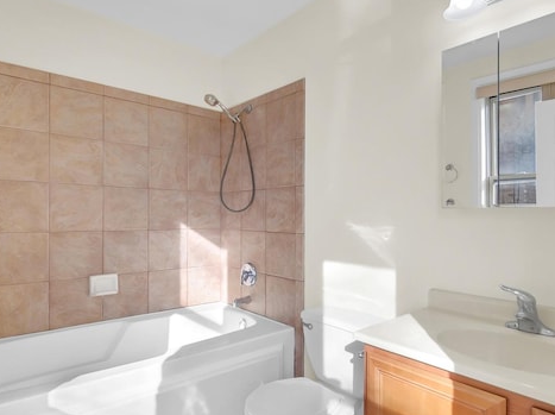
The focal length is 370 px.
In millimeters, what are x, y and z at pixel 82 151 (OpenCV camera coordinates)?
(-1169, -333, 2243)

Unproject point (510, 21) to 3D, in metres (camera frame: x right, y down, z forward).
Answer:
(0.87, -0.69, 1.41)

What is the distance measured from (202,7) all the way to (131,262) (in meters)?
1.64

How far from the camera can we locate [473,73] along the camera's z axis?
1490 millimetres

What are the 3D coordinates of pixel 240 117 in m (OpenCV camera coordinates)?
(-0.27, -0.65, 2.71)

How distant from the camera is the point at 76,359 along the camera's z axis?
2.13 meters

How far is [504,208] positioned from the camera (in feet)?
4.61

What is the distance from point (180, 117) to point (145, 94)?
0.27 metres

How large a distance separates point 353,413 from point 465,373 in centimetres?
77

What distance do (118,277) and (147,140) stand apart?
0.92 m

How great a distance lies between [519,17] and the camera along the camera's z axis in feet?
4.54

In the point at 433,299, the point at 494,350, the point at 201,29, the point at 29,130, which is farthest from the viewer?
the point at 201,29

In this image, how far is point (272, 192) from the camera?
2420mm

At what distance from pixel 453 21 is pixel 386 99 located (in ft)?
1.31

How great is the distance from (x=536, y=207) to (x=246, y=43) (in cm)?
211

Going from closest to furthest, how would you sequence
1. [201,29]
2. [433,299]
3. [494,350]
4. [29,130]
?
[494,350]
[433,299]
[29,130]
[201,29]

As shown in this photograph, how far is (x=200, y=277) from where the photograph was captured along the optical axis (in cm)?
274

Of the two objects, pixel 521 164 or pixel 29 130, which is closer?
pixel 521 164

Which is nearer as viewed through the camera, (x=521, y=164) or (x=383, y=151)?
(x=521, y=164)

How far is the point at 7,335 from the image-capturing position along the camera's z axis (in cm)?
199

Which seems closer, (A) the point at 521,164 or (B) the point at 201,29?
(A) the point at 521,164

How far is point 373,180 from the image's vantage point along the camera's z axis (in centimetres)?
185

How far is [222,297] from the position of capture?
9.32 feet
